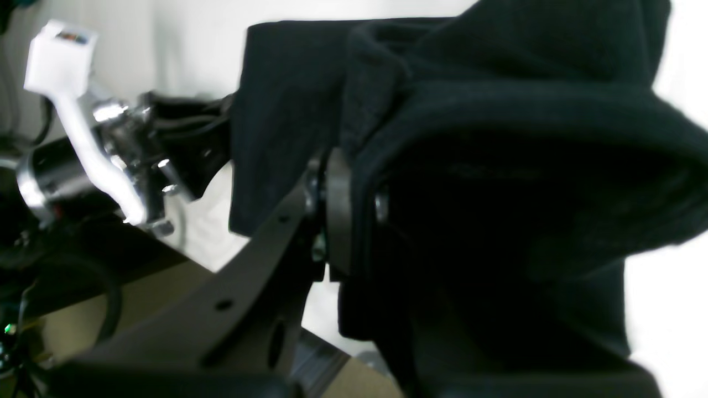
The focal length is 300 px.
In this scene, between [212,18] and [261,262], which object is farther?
[212,18]

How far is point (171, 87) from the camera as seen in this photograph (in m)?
0.32

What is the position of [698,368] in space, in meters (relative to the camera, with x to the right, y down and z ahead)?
(0.186, 0.092, 0.159)

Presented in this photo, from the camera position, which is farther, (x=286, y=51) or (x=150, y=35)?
(x=150, y=35)

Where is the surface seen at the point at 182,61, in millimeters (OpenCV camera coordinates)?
(-174, -140, 304)

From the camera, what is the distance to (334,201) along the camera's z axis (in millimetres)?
93

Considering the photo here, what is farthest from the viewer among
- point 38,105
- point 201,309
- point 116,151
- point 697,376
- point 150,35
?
point 38,105

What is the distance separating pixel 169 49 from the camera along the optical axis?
30.9 cm

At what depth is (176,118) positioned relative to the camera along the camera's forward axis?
240mm

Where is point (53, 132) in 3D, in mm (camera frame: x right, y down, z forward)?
(-453, -101, 449)

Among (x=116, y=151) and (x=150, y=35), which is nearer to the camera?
(x=116, y=151)

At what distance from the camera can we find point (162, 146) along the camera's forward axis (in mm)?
228

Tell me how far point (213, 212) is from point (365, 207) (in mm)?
276

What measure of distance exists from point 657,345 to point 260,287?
0.22m

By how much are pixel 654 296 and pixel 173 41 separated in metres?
0.43

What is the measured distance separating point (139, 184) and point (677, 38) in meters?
0.34

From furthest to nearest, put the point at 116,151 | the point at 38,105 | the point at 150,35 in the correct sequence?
the point at 38,105
the point at 150,35
the point at 116,151

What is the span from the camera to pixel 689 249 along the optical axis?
15.2 centimetres

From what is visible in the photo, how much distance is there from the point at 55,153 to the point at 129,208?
7.2 cm

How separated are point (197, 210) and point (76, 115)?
14.0 cm

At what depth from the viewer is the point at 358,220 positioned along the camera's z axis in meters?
0.09

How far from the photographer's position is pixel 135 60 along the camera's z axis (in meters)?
0.34

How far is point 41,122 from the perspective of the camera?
0.46 m
